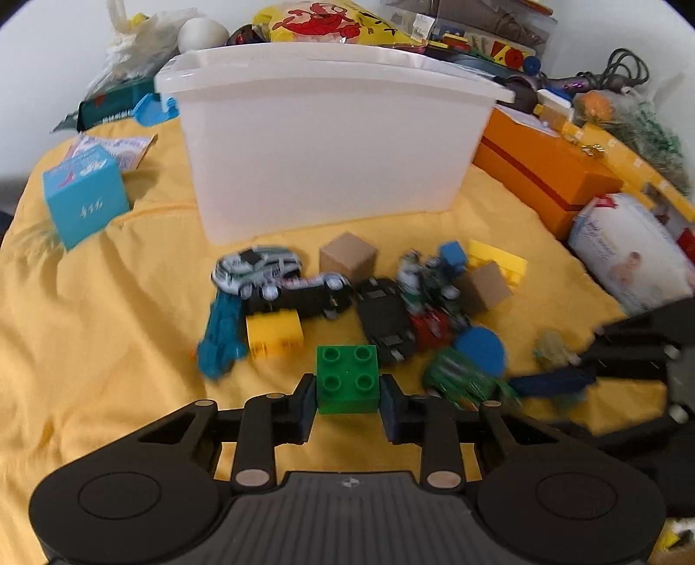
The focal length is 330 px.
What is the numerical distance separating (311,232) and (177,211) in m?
0.128

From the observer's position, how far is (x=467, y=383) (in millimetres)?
166

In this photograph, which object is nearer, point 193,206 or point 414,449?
point 414,449

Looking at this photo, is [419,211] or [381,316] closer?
[381,316]

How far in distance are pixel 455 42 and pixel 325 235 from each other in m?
0.489

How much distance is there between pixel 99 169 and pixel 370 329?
0.896ft

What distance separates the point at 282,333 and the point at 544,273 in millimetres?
236

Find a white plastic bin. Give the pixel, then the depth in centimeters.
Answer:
(326,144), 20.0 centimeters

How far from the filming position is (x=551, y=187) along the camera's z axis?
298 millimetres

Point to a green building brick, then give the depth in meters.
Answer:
(346, 378), 0.143 meters

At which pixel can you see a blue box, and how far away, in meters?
(83, 200), 0.208 meters

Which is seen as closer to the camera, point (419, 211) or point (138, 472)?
point (138, 472)

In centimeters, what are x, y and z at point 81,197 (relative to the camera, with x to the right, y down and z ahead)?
(-23.8, -10.0, 20.5)

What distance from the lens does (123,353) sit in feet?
0.536

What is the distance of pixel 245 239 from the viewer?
0.242m

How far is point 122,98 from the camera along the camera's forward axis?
0.343m

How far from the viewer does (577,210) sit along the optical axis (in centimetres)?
29.6

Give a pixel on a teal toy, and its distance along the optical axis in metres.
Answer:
(220,333), 0.175 metres

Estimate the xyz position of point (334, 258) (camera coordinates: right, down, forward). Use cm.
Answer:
(-0.8, -3.3, 20.6)

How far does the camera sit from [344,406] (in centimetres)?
13.8

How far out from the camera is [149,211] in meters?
0.252
